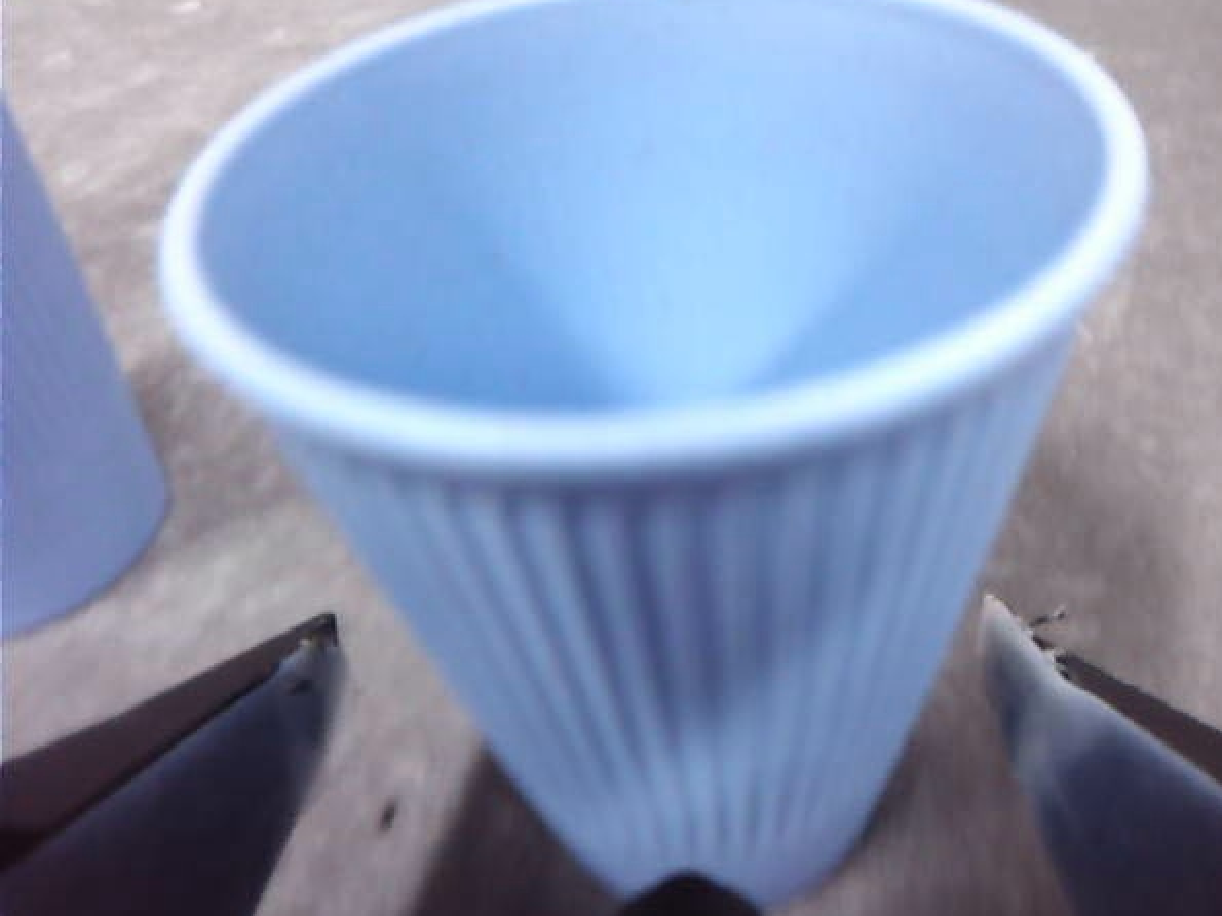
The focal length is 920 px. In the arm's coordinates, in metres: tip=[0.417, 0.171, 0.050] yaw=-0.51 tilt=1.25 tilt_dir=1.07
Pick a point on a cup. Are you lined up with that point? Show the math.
Cup: at (658, 387)
Where the gripper would land if it went straight down: (679, 765)
Error right in the image ~ -0.001 m
Error up in the image ~ 0.031 m
Image right, in the arm's axes = (cos(yaw), sin(yaw)) = (cos(-0.51), sin(-0.51)) = (0.873, -0.488)
Image up, in the arm's axes = (-sin(yaw), cos(yaw)) = (0.488, 0.873)
Move = error right * image right + error up * image up = -0.001 * (0.873, -0.488) + 0.031 * (0.488, 0.873) = (0.014, 0.028) m
Target = tip + move = (0.417, 0.171) + (0.014, 0.028) = (0.431, 0.199) m
Length of the move = sqrt(0.014**2 + 0.028**2) = 0.031 m
Lined up (within 0.02 m)? 0.031 >= 0.02, so no
